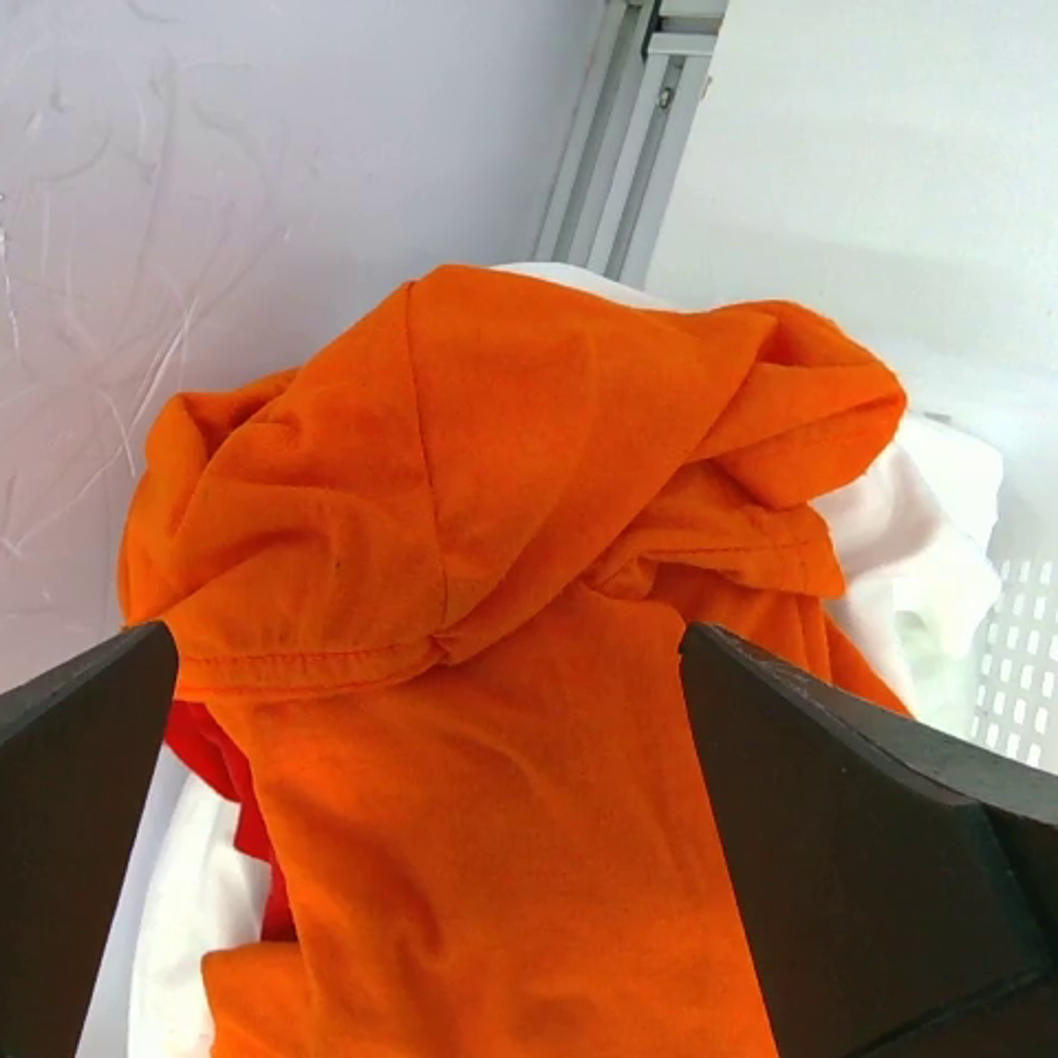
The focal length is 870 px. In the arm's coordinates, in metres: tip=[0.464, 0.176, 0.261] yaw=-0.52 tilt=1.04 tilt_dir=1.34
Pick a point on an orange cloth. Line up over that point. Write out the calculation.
Orange cloth: pixel (430, 552)
Going straight down, the gripper lands at: (491, 639)
Gap right in the picture ~ -0.010 m
Gap up in the picture ~ 0.018 m
Picture right, in the arm's axes = (cos(yaw), sin(yaw)) = (cos(-0.52), sin(-0.52)) = (0.868, -0.497)
Picture up, in the arm's axes = (-sin(yaw), cos(yaw)) = (0.497, 0.868)
Move = gap right * picture right + gap up * picture up = -0.010 * (0.868, -0.497) + 0.018 * (0.497, 0.868) = (0.000, 0.021) m
Goal = tip + move = (0.464, 0.176) + (0.000, 0.021) = (0.464, 0.197) m
Distance to move = sqrt(0.000**2 + 0.021**2) = 0.021 m
Lined up to begin with (within 0.02 m)? 0.021 >= 0.02, so no
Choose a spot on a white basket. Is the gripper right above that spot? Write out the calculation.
White basket: pixel (1052, 655)
Going straight down, the gripper lands at: (491, 639)
Gap right in the picture ~ 0.120 m
Gap up in the picture ~ -0.006 m
Picture right, in the arm's axes = (cos(yaw), sin(yaw)) = (cos(-0.52), sin(-0.52)) = (0.868, -0.497)
Picture up, in the arm's axes = (-sin(yaw), cos(yaw)) = (0.497, 0.868)
Move = gap right * picture right + gap up * picture up = 0.120 * (0.868, -0.497) + (-0.006) * (0.497, 0.868) = (0.101, -0.065) m
Goal = tip + move = (0.464, 0.176) + (0.101, -0.065) = (0.565, 0.111) m
Distance to move = sqrt(0.101**2 + (-0.065)**2) = 0.120 m
Lined up (within 0.02 m)? 0.120 >= 0.02, so no
